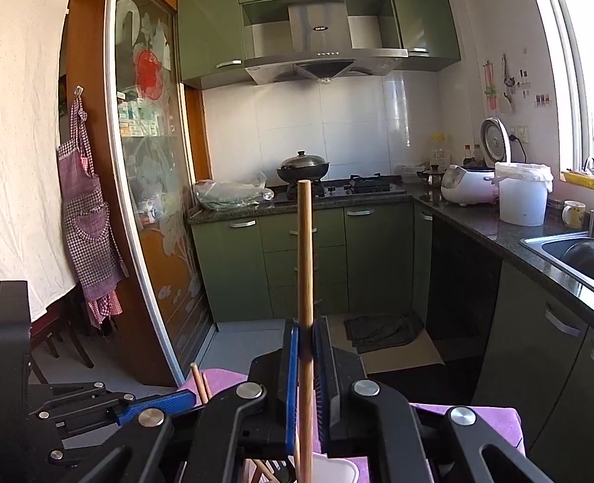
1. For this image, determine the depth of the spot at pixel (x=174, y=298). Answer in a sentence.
In camera coordinates, the spot at pixel (x=174, y=298) has a depth of 1.470 m.
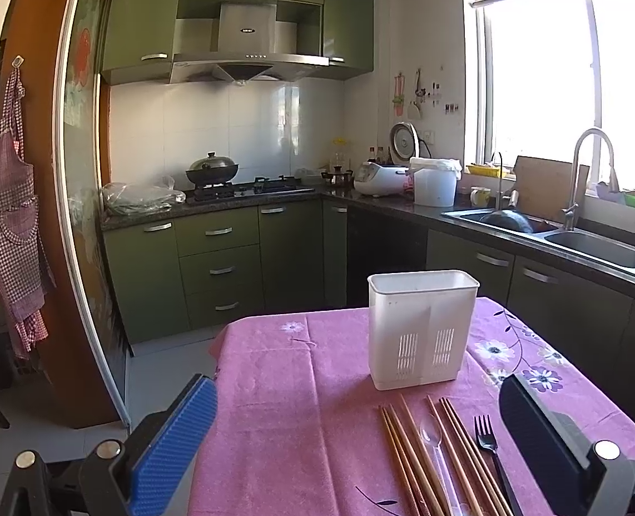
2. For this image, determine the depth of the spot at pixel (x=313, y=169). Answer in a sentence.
In camera coordinates, the spot at pixel (x=313, y=169) has a depth of 2.515 m.
